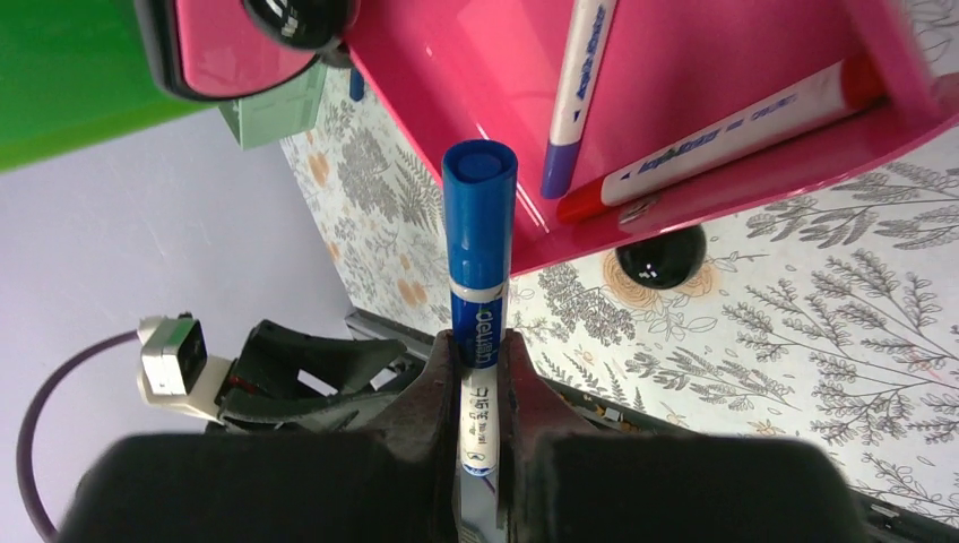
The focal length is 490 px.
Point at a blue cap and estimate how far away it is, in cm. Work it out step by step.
Position in the image: (481, 164)
Opposite edges: (446, 214), (513, 214)
Apparent span = 513 - 446 = 67 px
True span: about 1.3 cm
Distance from the camera = focal length * true span / apparent span = 490 * 1.3 / 67 = 9.5 cm
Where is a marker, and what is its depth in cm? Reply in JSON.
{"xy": [840, 89], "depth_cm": 11.3}
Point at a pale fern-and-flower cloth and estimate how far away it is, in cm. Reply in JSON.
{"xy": [797, 345], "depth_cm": 22.9}
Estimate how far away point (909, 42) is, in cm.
8.9
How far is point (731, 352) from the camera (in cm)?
26.1
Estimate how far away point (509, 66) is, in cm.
20.9
